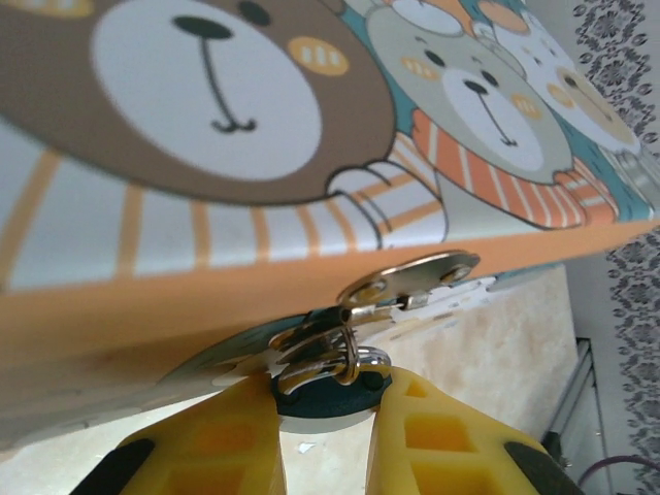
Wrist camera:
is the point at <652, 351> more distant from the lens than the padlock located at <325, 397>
Yes
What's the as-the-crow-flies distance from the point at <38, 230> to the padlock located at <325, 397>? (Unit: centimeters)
Best guess: 6.3 cm.
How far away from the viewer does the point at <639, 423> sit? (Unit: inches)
Close to 23.5 in.
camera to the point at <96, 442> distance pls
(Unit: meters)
0.139 m from the camera.
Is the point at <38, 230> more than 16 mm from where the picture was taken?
Yes
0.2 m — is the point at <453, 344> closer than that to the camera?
No
